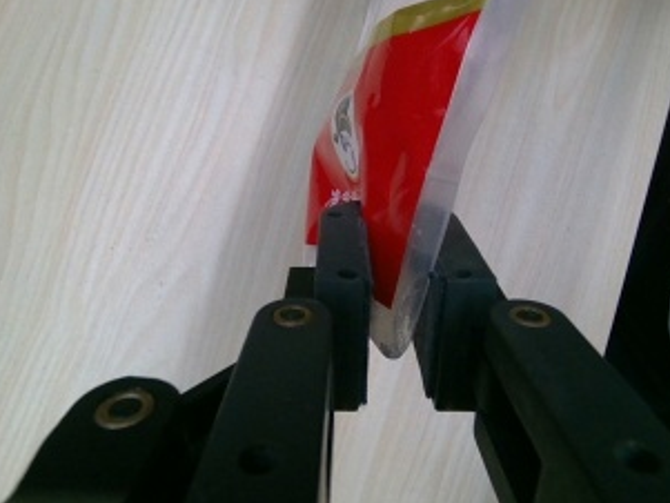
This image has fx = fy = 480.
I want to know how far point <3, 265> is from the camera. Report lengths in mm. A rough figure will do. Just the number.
288

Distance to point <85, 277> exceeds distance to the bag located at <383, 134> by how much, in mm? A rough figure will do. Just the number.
188

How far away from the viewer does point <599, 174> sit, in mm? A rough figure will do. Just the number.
281

